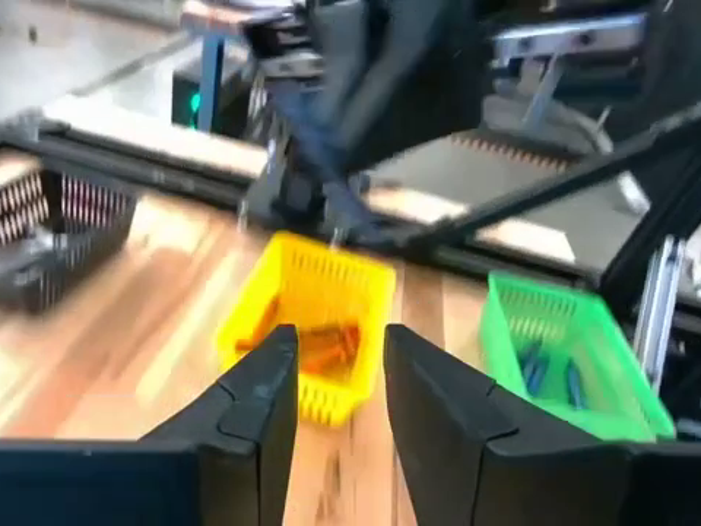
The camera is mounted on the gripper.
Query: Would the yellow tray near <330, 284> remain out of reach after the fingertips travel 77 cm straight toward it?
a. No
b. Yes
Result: a.
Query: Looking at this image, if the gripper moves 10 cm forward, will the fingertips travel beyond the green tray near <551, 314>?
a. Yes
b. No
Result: b.
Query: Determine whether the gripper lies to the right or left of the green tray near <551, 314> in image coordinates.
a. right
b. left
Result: b.
